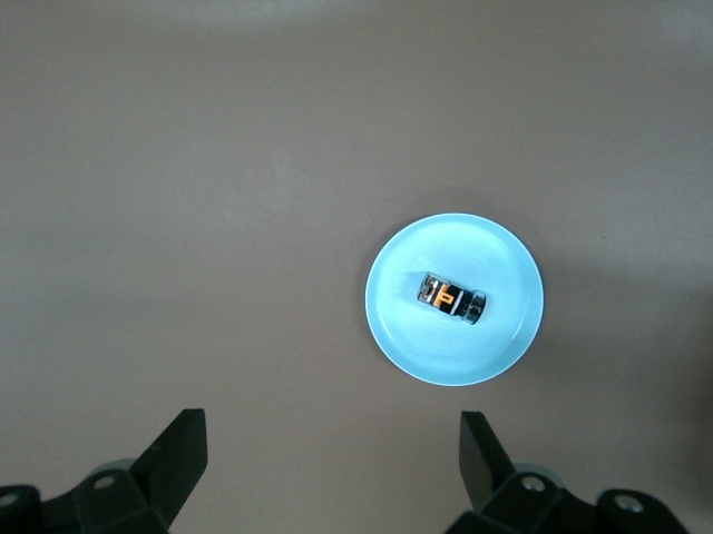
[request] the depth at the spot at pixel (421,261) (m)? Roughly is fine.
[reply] 0.47m
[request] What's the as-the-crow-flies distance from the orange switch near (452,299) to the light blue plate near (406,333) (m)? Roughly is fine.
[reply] 0.07m
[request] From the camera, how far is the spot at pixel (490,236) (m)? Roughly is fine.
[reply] 0.46m
